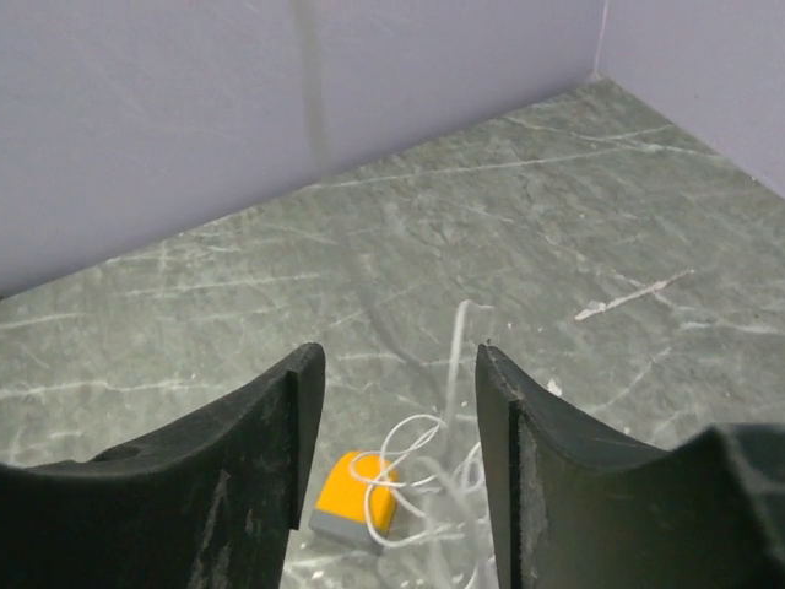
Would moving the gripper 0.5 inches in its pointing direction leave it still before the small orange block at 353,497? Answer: Yes
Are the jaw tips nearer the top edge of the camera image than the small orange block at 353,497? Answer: Yes
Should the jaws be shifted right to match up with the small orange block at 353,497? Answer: No
